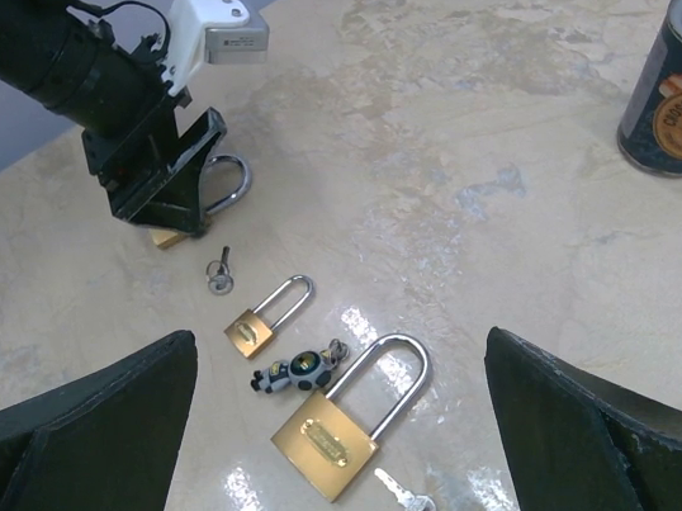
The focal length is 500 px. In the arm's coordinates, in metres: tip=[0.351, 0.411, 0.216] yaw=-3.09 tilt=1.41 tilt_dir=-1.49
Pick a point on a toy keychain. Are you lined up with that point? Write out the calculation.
Toy keychain: pixel (295, 372)
Where the gripper would land if lowered straight down: (398, 460)
Gap right in the picture ≈ -0.063 m
Gap up in the picture ≈ 0.055 m
Picture right, in the arm's axes = (cos(yaw), sin(yaw)) = (cos(-3.09), sin(-3.09)) = (-0.999, -0.052)
Picture up, in the arm's axes = (-sin(yaw), cos(yaw)) = (0.052, -0.999)
Move = gap right · picture right + gap up · picture up = -0.063 · (-0.999, -0.052) + 0.055 · (0.052, -0.999) = (0.066, -0.052) m
New position = tip + move = (0.351, 0.411) + (0.066, -0.052) = (0.417, 0.359) m
Distance to move = √(0.066² + (-0.052)²) = 0.084 m
Lined up (within 0.02 m)? 0.084 ≥ 0.02, so no
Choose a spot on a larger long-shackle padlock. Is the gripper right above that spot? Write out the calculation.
Larger long-shackle padlock: pixel (327, 444)
Where the gripper would land if lowered straight down: (398, 460)
Gap right in the picture ≈ -0.043 m
Gap up in the picture ≈ 0.009 m
Picture right, in the arm's axes = (cos(yaw), sin(yaw)) = (cos(-3.09), sin(-3.09)) = (-0.999, -0.052)
Picture up, in the arm's axes = (-sin(yaw), cos(yaw)) = (0.052, -0.999)
Move = gap right · picture right + gap up · picture up = -0.043 · (-0.999, -0.052) + 0.009 · (0.052, -0.999) = (0.043, -0.007) m
New position = tip + move = (0.351, 0.411) + (0.043, -0.007) = (0.394, 0.404) m
Distance to move = √(0.043² + (-0.007)²) = 0.044 m
Lined up (within 0.02 m)? 0.044 ≥ 0.02, so no
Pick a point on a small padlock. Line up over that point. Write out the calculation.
Small padlock: pixel (251, 330)
Where the gripper would land if lowered straight down: (398, 460)
Gap right in the picture ≈ -0.099 m
Gap up in the picture ≈ 0.091 m
Picture right, in the arm's axes = (cos(yaw), sin(yaw)) = (cos(-3.09), sin(-3.09)) = (-0.999, -0.052)
Picture up, in the arm's axes = (-sin(yaw), cos(yaw)) = (0.052, -0.999)
Move = gap right · picture right + gap up · picture up = -0.099 · (-0.999, -0.052) + 0.091 · (0.052, -0.999) = (0.104, -0.086) m
New position = tip + move = (0.351, 0.411) + (0.104, -0.086) = (0.455, 0.325) m
Distance to move = √(0.104² + (-0.086)²) = 0.135 m
Lined up before moving (within 0.02 m)? 0.135 ≥ 0.02, so no
